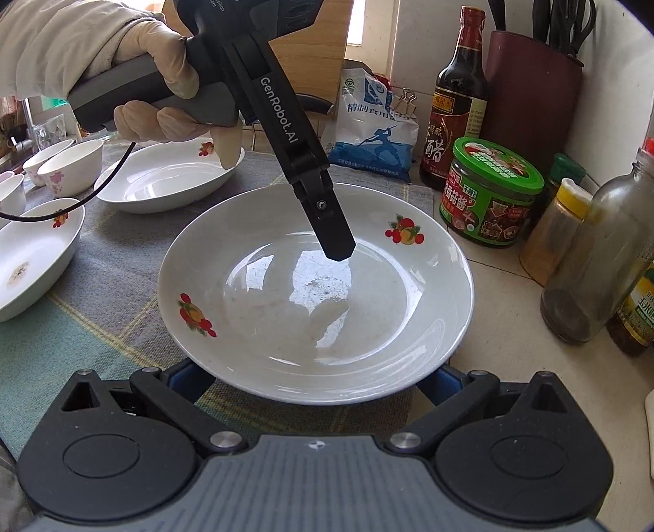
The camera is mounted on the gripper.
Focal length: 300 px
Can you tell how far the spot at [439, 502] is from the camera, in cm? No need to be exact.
About 4 centimeters
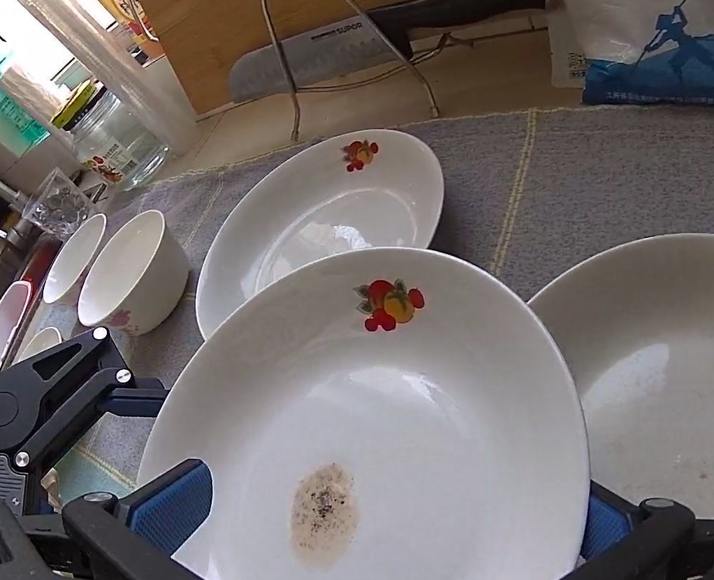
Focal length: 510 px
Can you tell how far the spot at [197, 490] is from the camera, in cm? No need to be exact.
About 12 centimeters
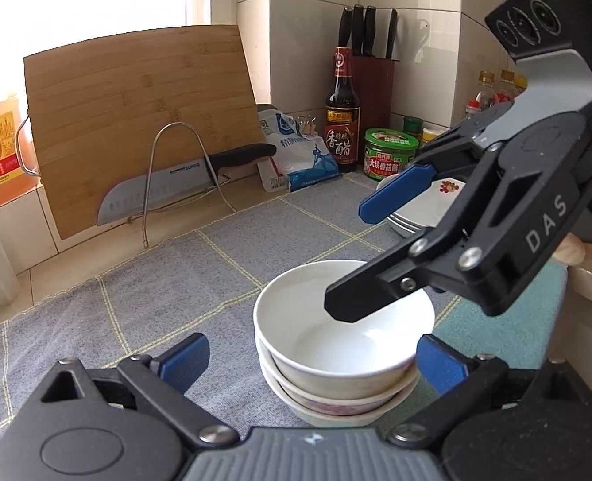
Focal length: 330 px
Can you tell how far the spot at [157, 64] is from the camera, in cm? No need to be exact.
About 40 centimeters
